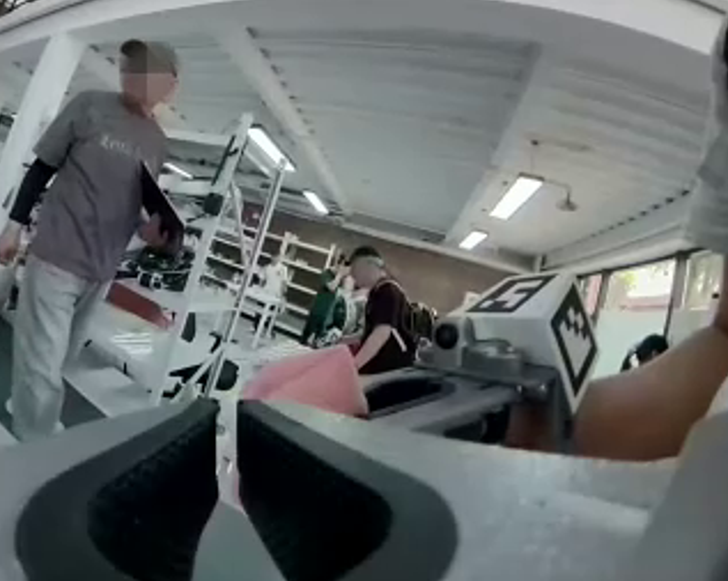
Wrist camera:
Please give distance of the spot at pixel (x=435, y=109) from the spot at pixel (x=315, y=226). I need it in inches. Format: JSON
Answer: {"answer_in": 149}
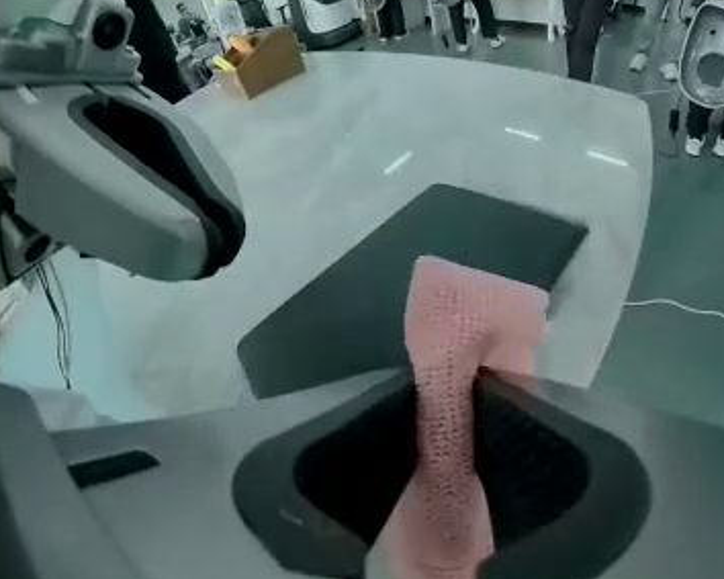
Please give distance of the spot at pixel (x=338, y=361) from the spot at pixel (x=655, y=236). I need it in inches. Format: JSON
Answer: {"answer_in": 56}
